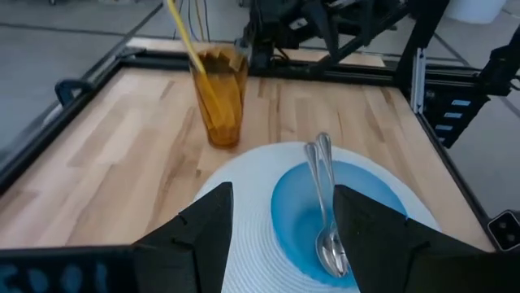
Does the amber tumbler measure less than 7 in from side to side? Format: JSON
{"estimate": true}
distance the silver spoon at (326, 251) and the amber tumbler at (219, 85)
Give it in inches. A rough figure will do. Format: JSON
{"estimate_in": 11}
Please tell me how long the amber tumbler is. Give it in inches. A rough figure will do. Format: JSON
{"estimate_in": 7}
